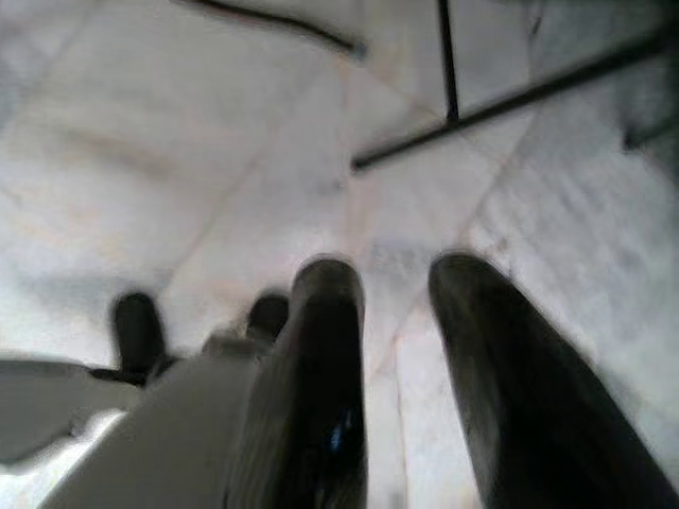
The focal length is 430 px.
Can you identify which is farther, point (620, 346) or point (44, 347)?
point (620, 346)

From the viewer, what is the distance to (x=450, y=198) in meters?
0.664

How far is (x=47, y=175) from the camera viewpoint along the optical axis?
623 mm

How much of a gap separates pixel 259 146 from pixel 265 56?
5.35 inches

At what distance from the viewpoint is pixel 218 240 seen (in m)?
0.636

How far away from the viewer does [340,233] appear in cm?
65.1

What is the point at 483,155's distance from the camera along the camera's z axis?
26.29 inches

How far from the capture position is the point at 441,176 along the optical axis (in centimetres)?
66.3

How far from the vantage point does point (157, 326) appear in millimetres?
619

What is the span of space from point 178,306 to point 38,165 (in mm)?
286

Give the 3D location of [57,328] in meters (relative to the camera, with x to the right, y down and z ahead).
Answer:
(-0.402, 0.113, 0.615)

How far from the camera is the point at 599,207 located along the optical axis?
0.682 metres

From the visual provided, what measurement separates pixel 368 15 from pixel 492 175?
30.9cm

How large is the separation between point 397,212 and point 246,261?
238mm

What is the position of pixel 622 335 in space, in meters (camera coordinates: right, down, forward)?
(0.455, 0.139, 0.688)

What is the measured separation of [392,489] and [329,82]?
2.057ft

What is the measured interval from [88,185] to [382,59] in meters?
0.473

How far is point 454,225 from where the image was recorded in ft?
2.182

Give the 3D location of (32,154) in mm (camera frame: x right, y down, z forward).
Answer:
(-443, -137, 622)
